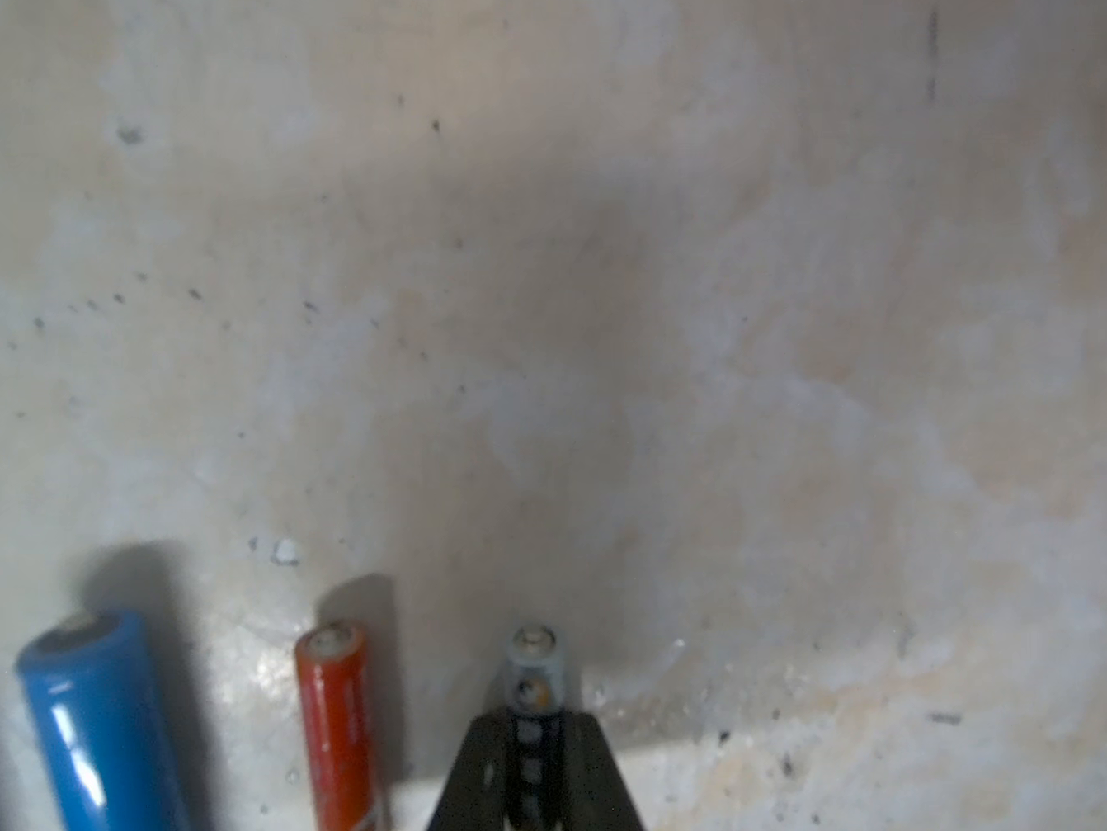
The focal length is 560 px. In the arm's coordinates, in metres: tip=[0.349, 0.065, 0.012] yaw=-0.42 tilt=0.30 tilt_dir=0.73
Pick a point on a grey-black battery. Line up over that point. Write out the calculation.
Grey-black battery: at (532, 674)
Spot straight below the gripper: (510, 750)
Error right in the image ≈ 0.003 m
Error up in the image ≈ 0.016 m
Image right, in the arm's axes = (cos(yaw), sin(yaw)) = (cos(-0.42), sin(-0.42)) = (0.913, -0.408)
Image up, in the arm's axes = (-sin(yaw), cos(yaw)) = (0.408, 0.913)
Move = error right × image right + error up × image up = 0.003 × (0.913, -0.408) + 0.016 × (0.408, 0.913) = (0.009, 0.013) m
Target = tip + move = (0.349, 0.065) + (0.009, 0.013) = (0.358, 0.078) m
Length of the move = √(0.009² + 0.013²) = 0.016 m
Lined up already (within 0.02 m)? 0.016 < 0.02, so yes
